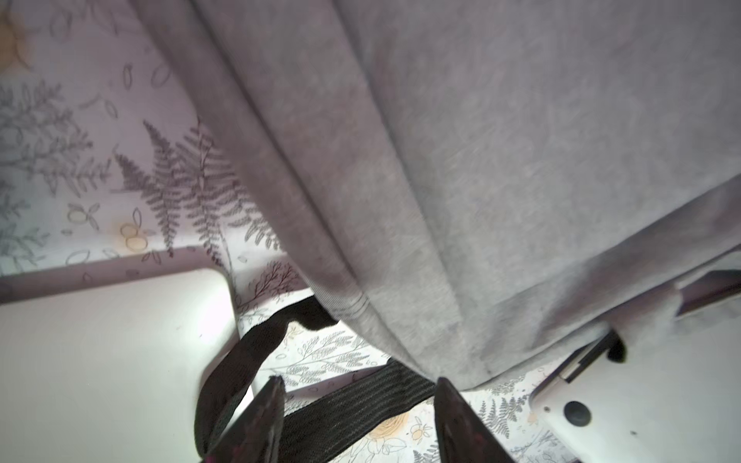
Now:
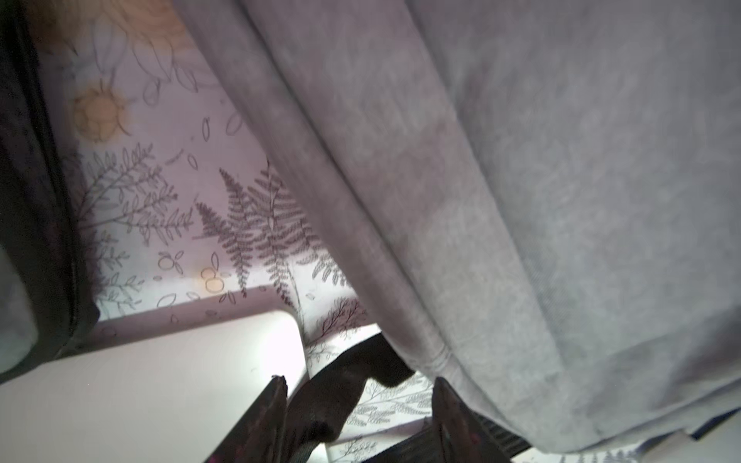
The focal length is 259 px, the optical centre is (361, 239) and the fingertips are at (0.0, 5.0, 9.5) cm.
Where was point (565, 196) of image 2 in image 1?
[453, 164]
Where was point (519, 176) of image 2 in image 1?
[418, 144]
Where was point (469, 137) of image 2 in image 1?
[379, 106]
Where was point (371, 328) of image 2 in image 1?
[304, 292]
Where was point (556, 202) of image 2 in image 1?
[447, 168]
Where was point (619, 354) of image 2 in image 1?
[502, 304]
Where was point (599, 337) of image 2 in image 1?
[485, 288]
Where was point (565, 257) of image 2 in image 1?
[457, 217]
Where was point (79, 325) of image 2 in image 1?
out of view
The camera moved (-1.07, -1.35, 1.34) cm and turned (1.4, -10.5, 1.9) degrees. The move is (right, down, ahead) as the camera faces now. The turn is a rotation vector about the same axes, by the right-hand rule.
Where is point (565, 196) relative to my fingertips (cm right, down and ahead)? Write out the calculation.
In image 1: (453, 164)
Lens distortion: small
Without the rotation = (453, 164) rotated by (-1.4, 10.5, -1.9) degrees = (507, 161)
Disparity in x = 507 − 565 = -58 px
Pixels from centre = 507 − 361 = 146 px
Depth = (focal length × move right − pixels from centre × move ahead) ÷ disparity = (259 × (-1.07) − 146 × 1.34) ÷ (-58) = (-277.13 − 195.64) ÷ (-58) = -472.77 ÷ (-58) = 8.2 cm
Right of the camera = (x − centre x) × depth ÷ focal length = (565 − 361) × 8.2 ÷ 259 = 6.5 cm
Down from the camera = (y − centre y) × depth ÷ focal length = (196 − 239) × 8.2 ÷ 259 = -1.4 cm
From the fingertips = (right, down, depth) − fingertips = (6.5, -1.4, 8.2) − (0.0, 5.0, 9.5) = (6.5, -6.4, -1.3) cm
Between the fingers? no
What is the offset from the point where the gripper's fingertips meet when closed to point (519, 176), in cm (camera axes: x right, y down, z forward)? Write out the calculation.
In image 1: (418, 144)
Lens distortion: small
Without the rotation = (418, 144) rotated by (-1.4, 10.5, -1.9) degrees = (466, 143)
Disparity in x = 466 − 519 = -53 px
Pixels from centre = 466 − 361 = 105 px
Depth = (focal length × move right − pixels from centre × move ahead) ÷ disparity = (259 × (-1.07) − 105 × 1.34) ÷ (-53) = (-277.13 − 140.7) ÷ (-53) = -417.83 ÷ (-53) = 7.9 cm
Right of the camera = (x − centre x) × depth ÷ focal length = (519 − 361) × 7.9 ÷ 259 = 4.8 cm
Down from the camera = (y − centre y) × depth ÷ focal length = (176 − 239) × 7.9 ÷ 259 = -1.9 cm
From the fingertips = (right, down, depth) − fingertips = (4.8, -1.9, 7.9) − (0.0, 5.0, 9.5) = (4.8, -6.9, -1.6) cm
Between the fingers? no
